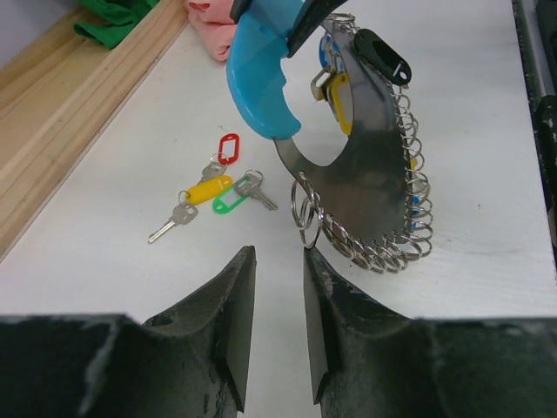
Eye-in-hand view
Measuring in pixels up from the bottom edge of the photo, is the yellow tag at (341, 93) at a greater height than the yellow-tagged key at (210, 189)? Yes.
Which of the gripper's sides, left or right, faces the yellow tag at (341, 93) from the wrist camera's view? Right.
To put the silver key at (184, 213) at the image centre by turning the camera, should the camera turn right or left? Left.
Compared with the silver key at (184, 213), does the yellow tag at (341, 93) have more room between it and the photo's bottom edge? Yes.
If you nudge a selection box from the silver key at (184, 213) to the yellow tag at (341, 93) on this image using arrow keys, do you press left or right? Right.
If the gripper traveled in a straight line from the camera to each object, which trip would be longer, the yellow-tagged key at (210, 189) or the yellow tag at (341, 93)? The yellow-tagged key.
